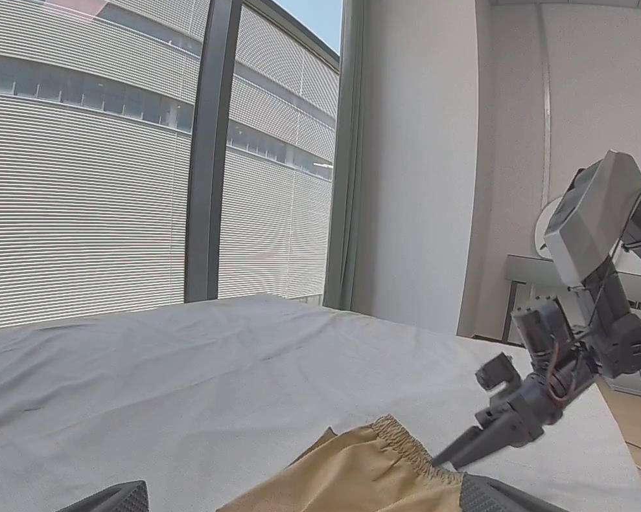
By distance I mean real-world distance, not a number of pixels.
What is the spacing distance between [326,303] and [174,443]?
1806mm

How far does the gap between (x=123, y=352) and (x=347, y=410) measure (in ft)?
1.74

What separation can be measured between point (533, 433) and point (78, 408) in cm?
61.4

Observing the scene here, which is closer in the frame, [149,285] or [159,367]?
[159,367]

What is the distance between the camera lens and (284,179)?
1940mm

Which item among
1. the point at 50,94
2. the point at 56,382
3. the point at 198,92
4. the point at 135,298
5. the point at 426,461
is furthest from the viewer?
the point at 198,92

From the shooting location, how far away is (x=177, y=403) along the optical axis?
48.2cm

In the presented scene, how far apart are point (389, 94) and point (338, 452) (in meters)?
2.30

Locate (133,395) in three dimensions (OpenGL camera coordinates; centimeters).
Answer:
(-31.7, -22.9, -48.3)

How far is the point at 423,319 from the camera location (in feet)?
6.79

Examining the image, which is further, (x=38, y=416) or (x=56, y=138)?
(x=56, y=138)

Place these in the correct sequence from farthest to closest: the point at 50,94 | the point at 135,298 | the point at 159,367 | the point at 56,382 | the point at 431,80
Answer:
the point at 431,80
the point at 135,298
the point at 50,94
the point at 159,367
the point at 56,382

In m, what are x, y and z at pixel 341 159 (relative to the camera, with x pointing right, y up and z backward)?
(0.135, 0.625, -2.172)

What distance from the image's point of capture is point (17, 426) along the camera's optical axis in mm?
320

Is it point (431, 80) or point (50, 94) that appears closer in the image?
point (50, 94)

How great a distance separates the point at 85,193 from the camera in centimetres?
108.2

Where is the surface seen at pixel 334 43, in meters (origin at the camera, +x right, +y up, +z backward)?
(0.114, 1.553, -2.294)

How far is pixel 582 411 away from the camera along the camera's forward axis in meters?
0.57

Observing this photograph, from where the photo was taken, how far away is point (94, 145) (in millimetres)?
1106

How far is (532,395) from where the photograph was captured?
0.981 feet

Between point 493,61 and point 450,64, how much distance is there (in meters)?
0.73

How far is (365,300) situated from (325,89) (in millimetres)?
1484

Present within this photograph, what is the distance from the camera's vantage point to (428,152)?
207.9cm
